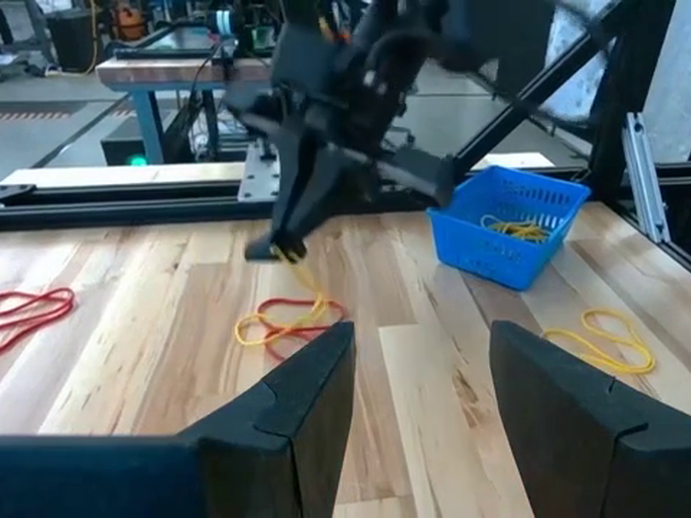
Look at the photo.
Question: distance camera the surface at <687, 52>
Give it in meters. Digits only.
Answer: 2.17

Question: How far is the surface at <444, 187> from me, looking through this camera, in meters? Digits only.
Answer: 0.29

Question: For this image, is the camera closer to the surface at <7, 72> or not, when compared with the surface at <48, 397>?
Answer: No

